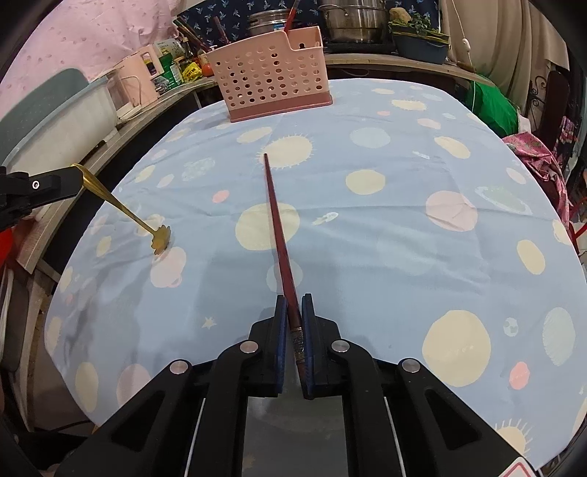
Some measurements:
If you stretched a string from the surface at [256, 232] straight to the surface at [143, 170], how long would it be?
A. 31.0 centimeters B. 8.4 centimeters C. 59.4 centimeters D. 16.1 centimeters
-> A
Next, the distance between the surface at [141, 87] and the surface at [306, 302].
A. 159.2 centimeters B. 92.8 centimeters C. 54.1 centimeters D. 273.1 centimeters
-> B
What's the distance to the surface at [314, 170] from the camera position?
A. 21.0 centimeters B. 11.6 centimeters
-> A
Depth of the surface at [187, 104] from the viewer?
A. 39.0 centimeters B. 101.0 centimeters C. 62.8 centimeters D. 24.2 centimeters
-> C
